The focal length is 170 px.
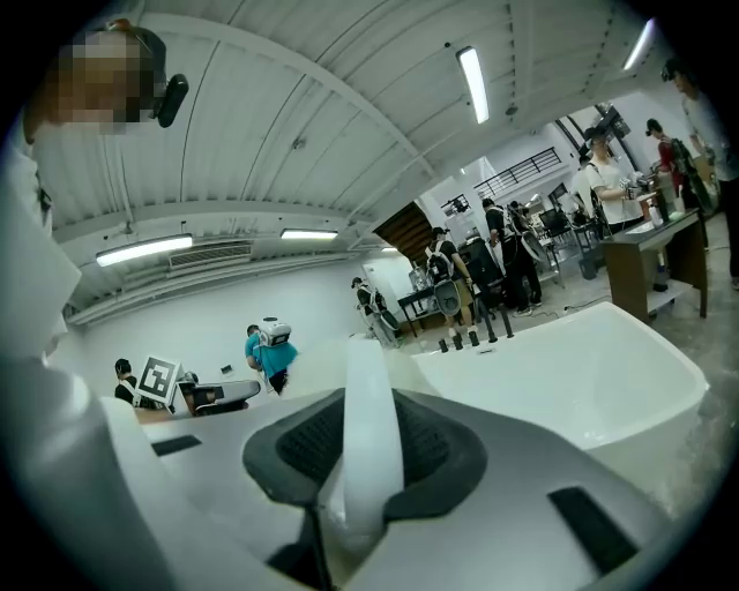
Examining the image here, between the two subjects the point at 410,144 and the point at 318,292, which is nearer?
the point at 410,144

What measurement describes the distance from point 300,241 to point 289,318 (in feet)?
5.16

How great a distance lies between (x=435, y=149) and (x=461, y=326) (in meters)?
2.94

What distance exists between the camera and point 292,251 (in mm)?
3529

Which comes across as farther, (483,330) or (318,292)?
(318,292)

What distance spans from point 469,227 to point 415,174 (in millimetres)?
2111

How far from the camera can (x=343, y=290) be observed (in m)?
4.44

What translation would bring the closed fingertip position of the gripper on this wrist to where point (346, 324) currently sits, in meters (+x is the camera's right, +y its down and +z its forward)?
(-0.554, 0.457, 4.018)

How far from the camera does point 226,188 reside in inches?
55.02

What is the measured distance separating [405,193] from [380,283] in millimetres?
2996

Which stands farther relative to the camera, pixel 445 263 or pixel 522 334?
pixel 445 263

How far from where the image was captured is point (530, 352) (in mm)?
683

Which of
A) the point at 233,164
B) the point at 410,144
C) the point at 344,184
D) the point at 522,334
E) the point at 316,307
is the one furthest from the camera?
the point at 316,307

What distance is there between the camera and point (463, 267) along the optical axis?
2.02 m

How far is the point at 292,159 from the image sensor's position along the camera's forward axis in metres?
1.52

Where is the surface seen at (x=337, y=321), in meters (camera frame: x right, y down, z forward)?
(-0.756, 0.413, 3.978)

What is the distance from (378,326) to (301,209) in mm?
2348

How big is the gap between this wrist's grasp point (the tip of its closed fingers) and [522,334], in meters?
1.02

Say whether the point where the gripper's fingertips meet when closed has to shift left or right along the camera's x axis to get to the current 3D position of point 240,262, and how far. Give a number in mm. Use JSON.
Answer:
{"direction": "left", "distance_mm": 2096}

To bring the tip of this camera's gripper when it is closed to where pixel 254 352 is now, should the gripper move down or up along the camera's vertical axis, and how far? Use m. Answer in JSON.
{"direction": "down", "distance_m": 0.523}

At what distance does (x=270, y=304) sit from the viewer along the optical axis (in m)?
3.07

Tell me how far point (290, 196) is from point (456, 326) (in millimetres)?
3302

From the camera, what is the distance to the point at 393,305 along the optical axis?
5668 millimetres

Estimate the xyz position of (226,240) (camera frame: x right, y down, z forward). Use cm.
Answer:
(-202.2, -89.1, 197.5)

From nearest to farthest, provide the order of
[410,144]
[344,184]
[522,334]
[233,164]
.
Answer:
[522,334]
[233,164]
[410,144]
[344,184]

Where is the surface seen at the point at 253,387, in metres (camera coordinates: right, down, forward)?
(-0.190, 0.136, 0.237)

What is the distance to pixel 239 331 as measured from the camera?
2.53 m
